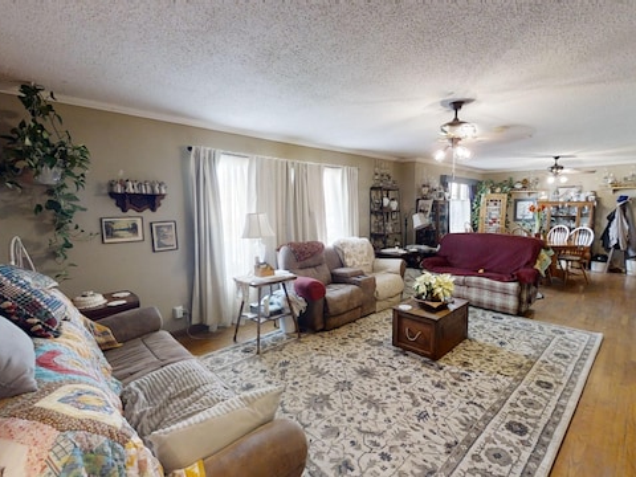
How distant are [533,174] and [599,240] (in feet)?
6.75

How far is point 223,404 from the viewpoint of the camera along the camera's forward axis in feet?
3.90

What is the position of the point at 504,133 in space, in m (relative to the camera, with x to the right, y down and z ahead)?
(2.34, -1.32, 3.78)

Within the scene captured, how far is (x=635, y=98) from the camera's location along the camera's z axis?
2.49m

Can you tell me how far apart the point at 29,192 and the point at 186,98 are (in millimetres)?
1447

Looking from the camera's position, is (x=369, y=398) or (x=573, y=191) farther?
(x=573, y=191)

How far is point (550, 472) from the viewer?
1.58m

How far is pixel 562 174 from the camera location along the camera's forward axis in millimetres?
6637

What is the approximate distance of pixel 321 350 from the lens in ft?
9.96

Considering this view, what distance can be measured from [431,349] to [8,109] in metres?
3.91

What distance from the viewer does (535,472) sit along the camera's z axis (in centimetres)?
157

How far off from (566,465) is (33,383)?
2.39 metres

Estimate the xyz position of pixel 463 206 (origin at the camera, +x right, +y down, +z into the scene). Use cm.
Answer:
(363, -81, 756)

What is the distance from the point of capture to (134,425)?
1458 mm

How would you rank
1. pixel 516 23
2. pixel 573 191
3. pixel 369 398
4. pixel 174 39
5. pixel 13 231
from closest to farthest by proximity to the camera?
1. pixel 516 23
2. pixel 174 39
3. pixel 369 398
4. pixel 13 231
5. pixel 573 191

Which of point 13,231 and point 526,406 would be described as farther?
point 13,231

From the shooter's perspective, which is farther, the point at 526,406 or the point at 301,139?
the point at 301,139

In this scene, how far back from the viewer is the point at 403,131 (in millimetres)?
3838

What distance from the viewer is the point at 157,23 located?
1657 millimetres

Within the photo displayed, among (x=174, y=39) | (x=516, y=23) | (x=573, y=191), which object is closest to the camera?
(x=516, y=23)

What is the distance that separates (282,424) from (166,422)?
639 millimetres

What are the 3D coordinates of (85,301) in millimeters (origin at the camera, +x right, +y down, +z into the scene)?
(-1809, 495, 2632)

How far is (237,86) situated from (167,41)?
2.20 feet
